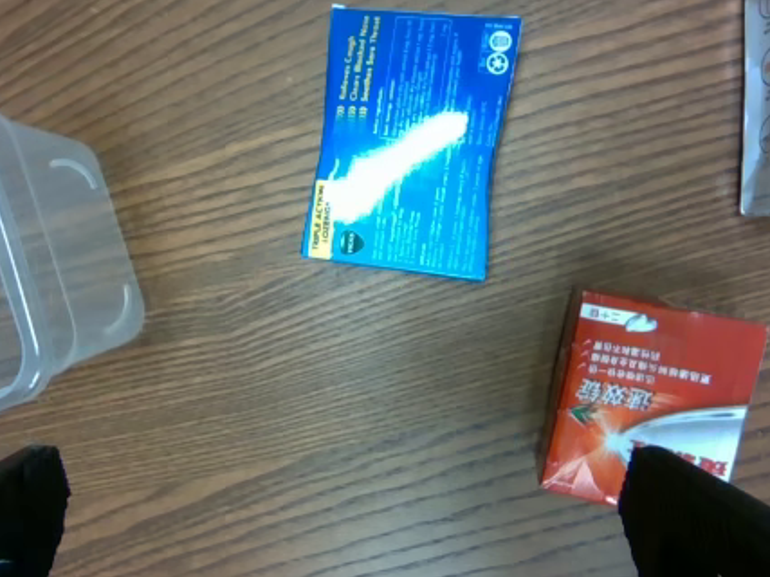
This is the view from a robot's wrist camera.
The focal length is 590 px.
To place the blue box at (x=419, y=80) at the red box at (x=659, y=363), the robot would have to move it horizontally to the right in the image.
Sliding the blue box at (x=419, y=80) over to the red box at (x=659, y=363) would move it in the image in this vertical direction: down.
